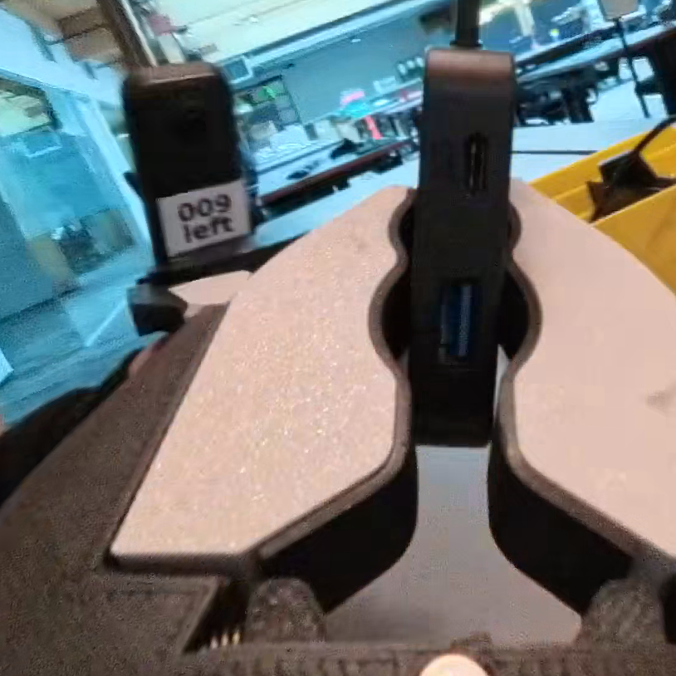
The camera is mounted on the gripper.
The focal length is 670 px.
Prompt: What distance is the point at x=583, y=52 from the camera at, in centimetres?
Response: approx. 378.3 centimetres

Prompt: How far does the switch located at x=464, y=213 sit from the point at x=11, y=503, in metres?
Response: approx. 0.062 metres

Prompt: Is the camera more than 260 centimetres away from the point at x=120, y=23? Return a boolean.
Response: true

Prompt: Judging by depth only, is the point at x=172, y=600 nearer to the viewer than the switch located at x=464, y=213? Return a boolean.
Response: true

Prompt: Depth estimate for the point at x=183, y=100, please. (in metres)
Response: approx. 0.284 metres

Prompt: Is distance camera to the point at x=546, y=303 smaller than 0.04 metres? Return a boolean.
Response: false

